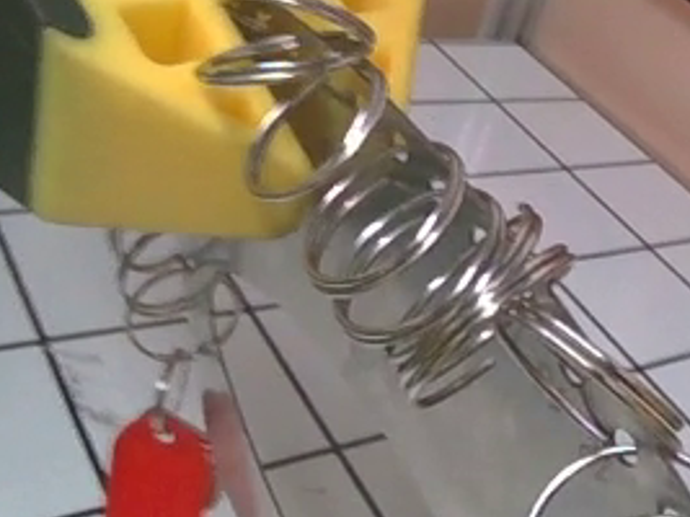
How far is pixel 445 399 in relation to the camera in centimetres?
12.3

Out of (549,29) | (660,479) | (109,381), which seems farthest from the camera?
(549,29)

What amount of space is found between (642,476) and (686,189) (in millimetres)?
725

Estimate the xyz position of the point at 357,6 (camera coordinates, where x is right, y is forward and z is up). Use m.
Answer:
(0.002, 0.167, 0.041)

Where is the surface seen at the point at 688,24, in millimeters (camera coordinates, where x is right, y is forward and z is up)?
(286, 814, 196)

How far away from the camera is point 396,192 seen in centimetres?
13.2

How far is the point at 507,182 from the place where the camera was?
717 millimetres

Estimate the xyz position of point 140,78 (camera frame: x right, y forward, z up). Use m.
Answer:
(-0.026, 0.138, 0.023)

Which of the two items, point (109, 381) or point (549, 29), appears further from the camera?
point (549, 29)

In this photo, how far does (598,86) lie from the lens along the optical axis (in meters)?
0.91

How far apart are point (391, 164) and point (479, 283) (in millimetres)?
25

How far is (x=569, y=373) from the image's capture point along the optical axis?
0.370ft

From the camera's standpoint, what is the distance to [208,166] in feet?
0.48

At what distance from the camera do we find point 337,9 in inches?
5.89

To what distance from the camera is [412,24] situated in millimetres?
165

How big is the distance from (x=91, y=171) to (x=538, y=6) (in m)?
0.88

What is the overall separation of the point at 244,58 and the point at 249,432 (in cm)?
34.8

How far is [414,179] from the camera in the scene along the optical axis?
0.13m

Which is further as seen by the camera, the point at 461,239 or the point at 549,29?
the point at 549,29

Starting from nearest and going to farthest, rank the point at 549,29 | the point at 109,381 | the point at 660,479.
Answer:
the point at 660,479
the point at 109,381
the point at 549,29

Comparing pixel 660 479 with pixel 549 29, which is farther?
pixel 549 29

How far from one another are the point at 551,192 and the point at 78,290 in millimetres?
343

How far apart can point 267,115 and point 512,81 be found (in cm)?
74.8
